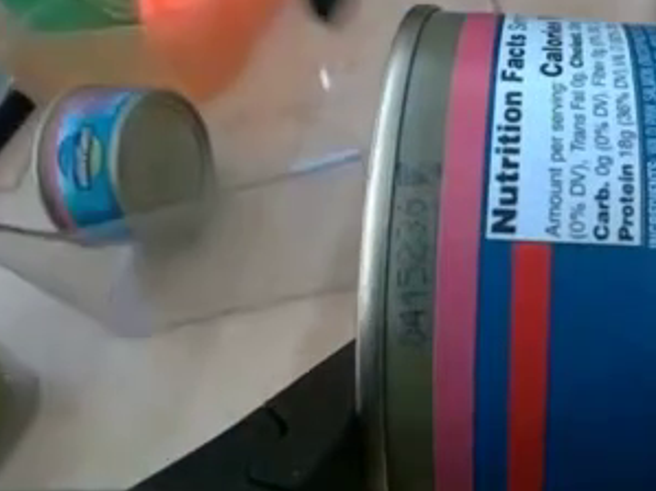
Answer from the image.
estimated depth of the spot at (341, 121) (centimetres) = 42.5
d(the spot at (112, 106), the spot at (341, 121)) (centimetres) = 13.0
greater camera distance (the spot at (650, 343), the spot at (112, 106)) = spot at (112, 106)
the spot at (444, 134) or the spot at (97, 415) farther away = spot at (97, 415)
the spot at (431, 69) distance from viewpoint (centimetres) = 8.0
